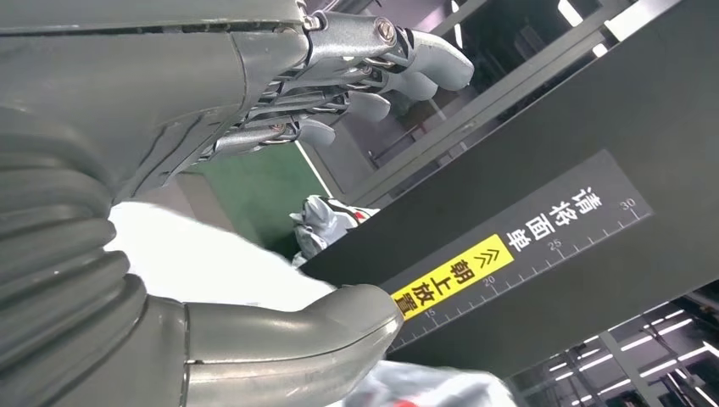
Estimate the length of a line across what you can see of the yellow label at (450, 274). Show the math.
Physical size ≈ 2.2 cm
Edges: (444, 264), (460, 290)
Size in pixels = sqrt((460 - 444)^2 + (290 - 264)^2) = 31 px
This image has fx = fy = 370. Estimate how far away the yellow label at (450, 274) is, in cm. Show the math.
Depth = focal length * physical size / size in pixels = 370 * 2.2 / 31 = 26.3 cm
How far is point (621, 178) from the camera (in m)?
0.23
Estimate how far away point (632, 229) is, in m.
0.23
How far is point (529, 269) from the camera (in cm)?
25.5
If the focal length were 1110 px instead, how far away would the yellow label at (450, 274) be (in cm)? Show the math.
Depth = focal length * physical size / size in pixels = 1110 * 2.2 / 31 = 78.8 cm
